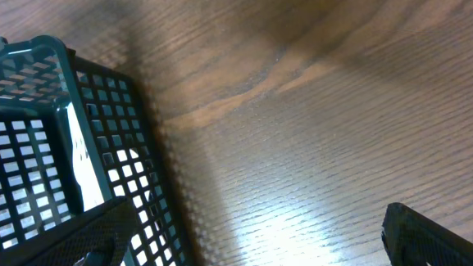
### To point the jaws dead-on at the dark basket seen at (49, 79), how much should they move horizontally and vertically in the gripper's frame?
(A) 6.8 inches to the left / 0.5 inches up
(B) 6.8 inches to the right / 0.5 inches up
(A)

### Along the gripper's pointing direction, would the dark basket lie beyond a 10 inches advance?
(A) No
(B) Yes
(A)

